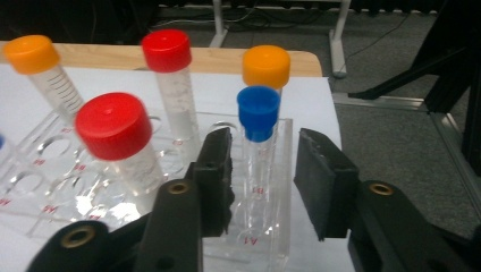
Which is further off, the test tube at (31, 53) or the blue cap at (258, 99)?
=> the test tube
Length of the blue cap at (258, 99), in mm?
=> around 18 mm
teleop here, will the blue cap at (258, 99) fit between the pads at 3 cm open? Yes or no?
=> yes
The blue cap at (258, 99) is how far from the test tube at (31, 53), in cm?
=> around 12 cm
